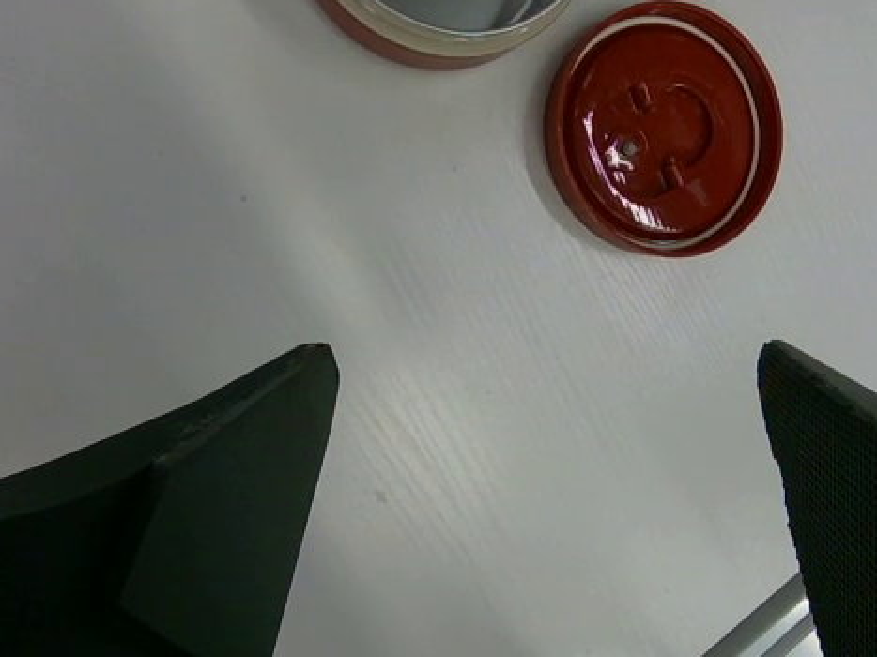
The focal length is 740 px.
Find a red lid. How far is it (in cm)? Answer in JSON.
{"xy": [665, 130], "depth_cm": 34.5}
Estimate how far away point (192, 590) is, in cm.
9.2
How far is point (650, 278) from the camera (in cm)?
34.9
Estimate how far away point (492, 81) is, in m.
0.320
